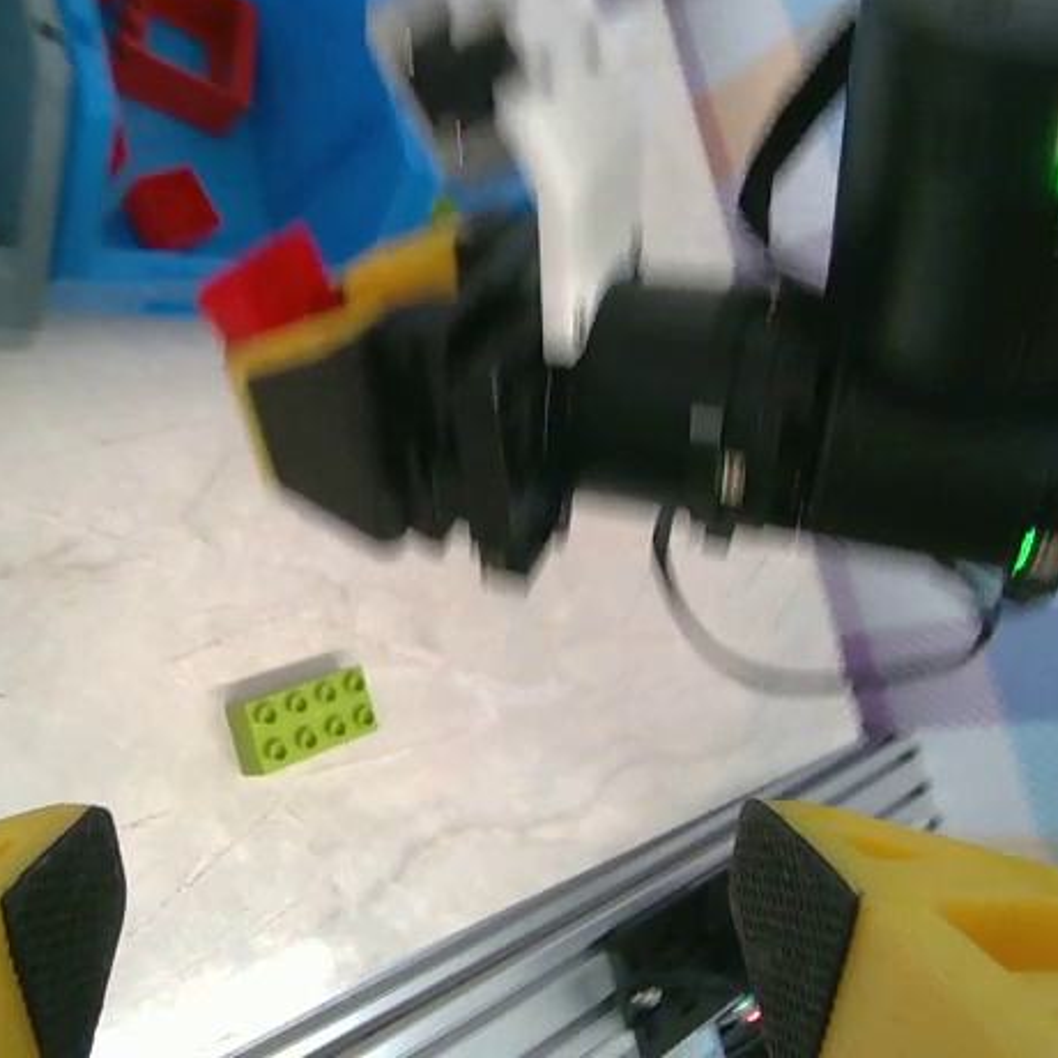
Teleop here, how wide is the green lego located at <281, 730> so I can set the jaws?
Roughly 0.031 m.
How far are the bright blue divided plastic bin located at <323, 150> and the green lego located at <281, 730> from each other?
That's roughly 0.276 m.
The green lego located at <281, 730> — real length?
Best guess, 0.065 m.
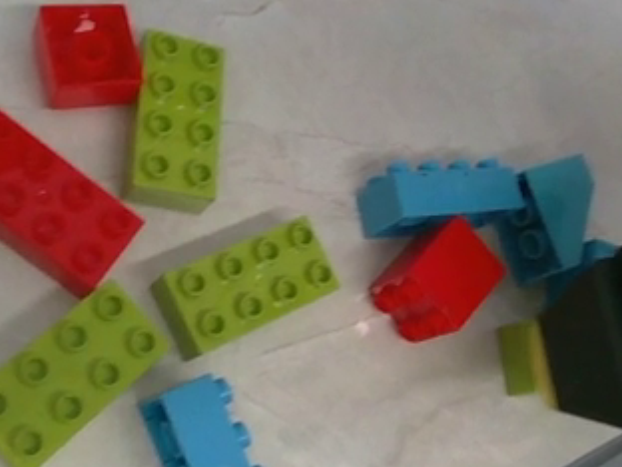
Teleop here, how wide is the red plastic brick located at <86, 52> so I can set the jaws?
Roughly 0.034 m.
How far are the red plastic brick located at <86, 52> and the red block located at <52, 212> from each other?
That's roughly 0.060 m.
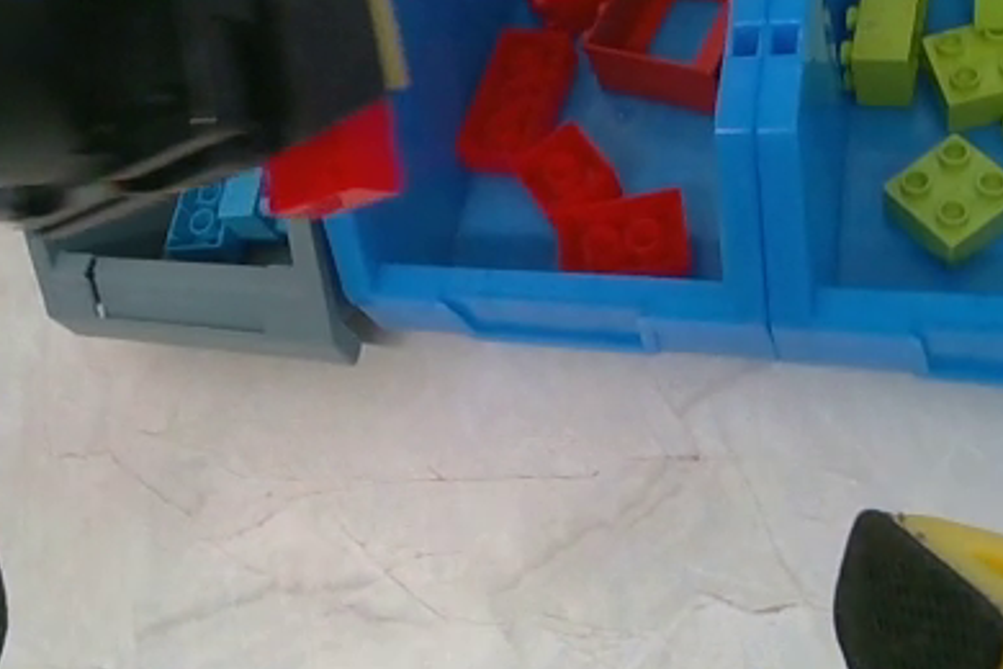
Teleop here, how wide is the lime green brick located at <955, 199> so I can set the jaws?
Roughly 0.035 m.
